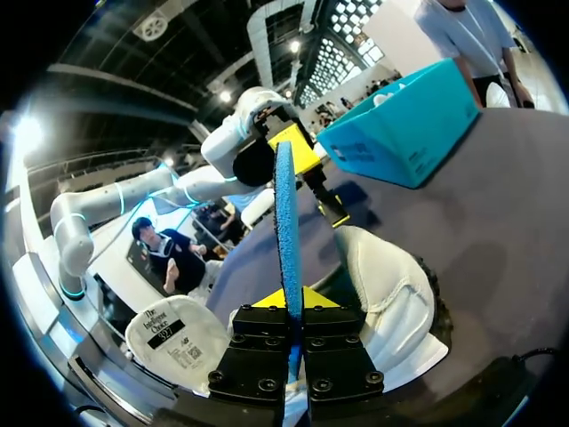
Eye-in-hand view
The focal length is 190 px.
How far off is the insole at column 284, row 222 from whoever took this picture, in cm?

8.2 centimetres.

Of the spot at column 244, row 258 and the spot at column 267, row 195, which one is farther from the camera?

The spot at column 267, row 195.

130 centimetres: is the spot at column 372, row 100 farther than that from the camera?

No.

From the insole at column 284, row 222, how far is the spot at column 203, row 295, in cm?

182.6 centimetres.

